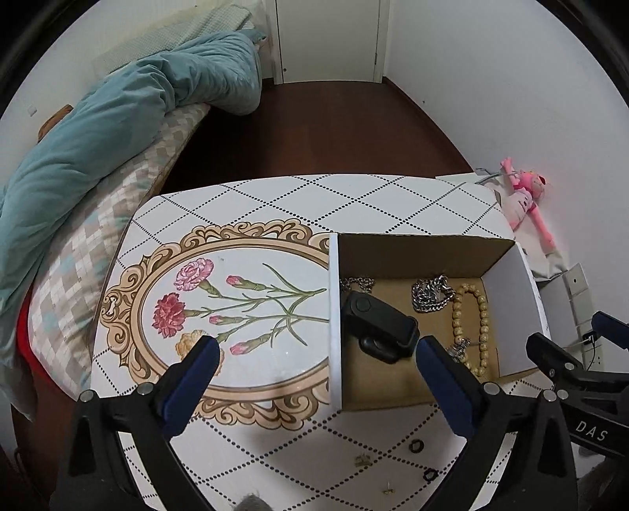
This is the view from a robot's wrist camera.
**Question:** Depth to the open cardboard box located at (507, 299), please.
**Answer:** 17.8 cm

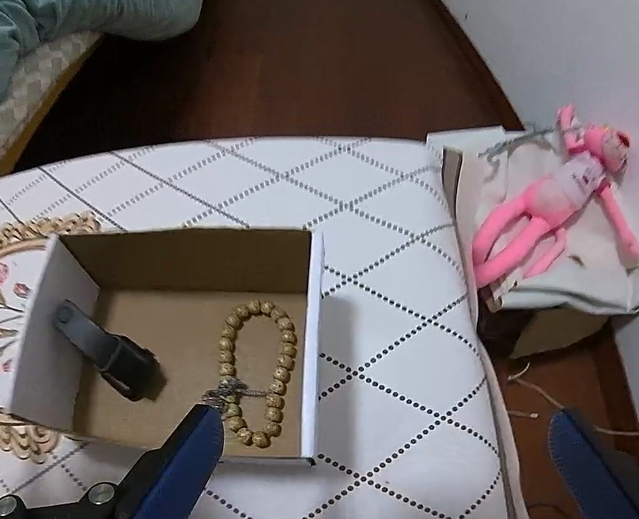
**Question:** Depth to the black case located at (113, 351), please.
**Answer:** 20.4 cm

